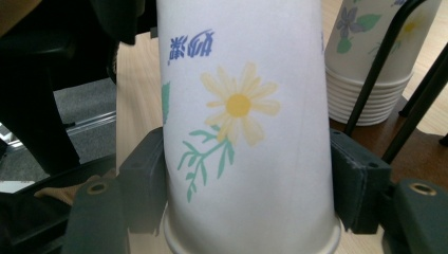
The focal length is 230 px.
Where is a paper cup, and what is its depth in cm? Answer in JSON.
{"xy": [246, 134], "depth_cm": 5.2}
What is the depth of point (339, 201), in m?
0.07
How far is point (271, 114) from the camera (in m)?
0.05
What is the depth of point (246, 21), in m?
0.05
